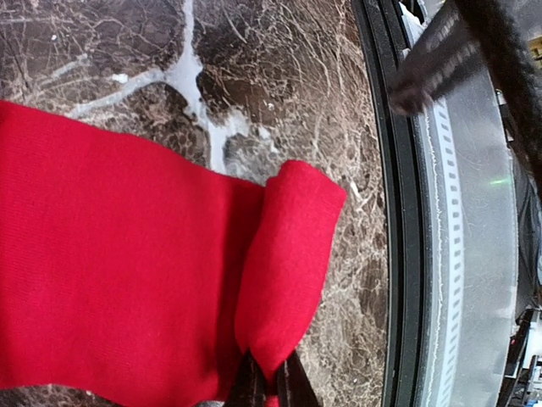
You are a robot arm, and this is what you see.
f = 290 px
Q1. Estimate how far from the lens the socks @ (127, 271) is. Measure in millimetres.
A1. 71

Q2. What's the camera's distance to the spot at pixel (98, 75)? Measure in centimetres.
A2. 7.8

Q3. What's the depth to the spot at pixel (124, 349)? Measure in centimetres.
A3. 6.6

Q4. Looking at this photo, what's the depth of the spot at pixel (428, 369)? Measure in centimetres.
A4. 17.4

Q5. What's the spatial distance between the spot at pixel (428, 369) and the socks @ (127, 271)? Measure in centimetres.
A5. 22.0

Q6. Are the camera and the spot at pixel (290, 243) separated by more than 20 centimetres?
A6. no

